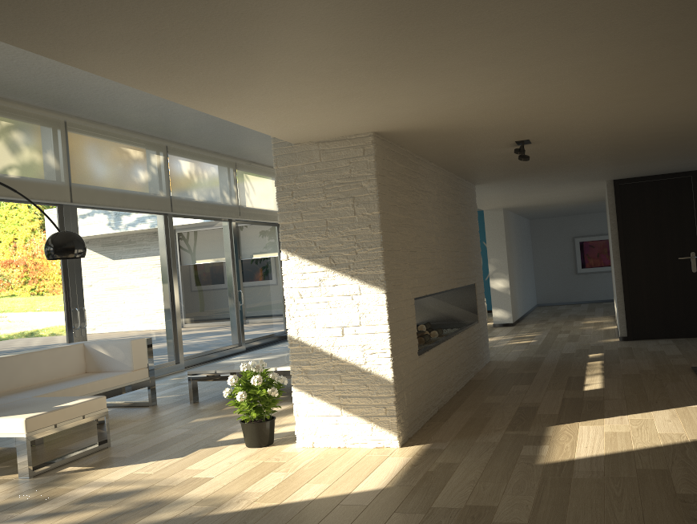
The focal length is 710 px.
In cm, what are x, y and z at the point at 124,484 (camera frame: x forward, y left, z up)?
(407, 128, -127)

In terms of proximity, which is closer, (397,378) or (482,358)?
(397,378)

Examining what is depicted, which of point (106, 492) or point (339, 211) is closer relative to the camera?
point (106, 492)

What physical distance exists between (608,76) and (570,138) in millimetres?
1804

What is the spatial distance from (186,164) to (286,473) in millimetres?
6590

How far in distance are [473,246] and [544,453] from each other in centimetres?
369

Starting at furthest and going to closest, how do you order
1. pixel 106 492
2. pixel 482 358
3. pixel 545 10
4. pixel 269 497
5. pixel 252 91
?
pixel 482 358 > pixel 106 492 > pixel 269 497 > pixel 252 91 > pixel 545 10

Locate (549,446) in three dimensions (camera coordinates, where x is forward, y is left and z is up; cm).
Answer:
(411, -117, -107)

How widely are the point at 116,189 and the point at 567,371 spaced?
540 centimetres

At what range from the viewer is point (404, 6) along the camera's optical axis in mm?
2341

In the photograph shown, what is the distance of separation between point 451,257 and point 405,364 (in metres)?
1.89

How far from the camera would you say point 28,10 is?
2117 millimetres

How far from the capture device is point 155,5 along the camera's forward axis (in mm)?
2155

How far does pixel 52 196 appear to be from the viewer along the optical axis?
7350 mm

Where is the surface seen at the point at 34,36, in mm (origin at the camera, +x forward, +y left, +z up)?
(2327, 1031, 738)

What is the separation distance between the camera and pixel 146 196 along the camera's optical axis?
888cm

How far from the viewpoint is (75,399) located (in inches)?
198

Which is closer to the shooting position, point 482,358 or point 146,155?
point 482,358

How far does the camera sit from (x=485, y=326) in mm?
7748

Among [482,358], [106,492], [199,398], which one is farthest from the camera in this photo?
[482,358]

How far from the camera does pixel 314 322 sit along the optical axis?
4540 millimetres

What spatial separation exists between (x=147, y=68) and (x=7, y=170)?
4.76 meters

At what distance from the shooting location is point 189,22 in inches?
91.5
